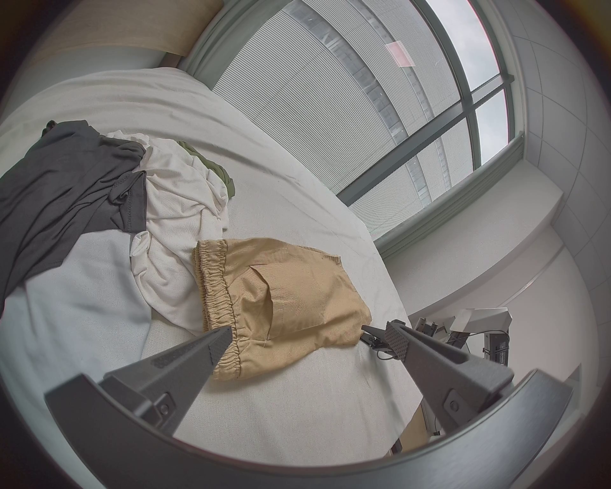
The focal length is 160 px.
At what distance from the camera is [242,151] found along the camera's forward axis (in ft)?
1.573

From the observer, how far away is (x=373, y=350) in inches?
15.96

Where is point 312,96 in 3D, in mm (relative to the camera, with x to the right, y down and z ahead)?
(43, -993, 868)

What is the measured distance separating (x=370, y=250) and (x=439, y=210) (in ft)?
3.934

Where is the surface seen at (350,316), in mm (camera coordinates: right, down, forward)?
(111, 180, 379)

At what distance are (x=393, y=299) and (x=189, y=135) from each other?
46.41 inches

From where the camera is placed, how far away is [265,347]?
182 mm

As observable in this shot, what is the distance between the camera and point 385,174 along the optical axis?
4.142ft

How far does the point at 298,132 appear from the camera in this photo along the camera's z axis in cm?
104.0

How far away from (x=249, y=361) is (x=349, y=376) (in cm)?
26.5

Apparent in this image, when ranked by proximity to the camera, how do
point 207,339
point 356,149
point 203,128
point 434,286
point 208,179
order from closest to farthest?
1. point 207,339
2. point 208,179
3. point 203,128
4. point 356,149
5. point 434,286

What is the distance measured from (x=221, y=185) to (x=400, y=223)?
1896 mm

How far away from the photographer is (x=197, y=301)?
17.4 centimetres

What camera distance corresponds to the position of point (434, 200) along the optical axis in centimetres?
149.0

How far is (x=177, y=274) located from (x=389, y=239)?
75.40 inches

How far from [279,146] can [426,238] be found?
1.960m

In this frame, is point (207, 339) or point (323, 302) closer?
point (207, 339)

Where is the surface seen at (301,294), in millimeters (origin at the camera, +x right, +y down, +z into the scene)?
(-7, 78, 248)

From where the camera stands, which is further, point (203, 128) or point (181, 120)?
point (203, 128)

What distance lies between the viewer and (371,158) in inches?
50.50

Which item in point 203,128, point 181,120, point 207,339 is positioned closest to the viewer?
point 207,339

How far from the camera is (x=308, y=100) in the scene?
0.887m

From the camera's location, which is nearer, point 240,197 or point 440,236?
point 240,197
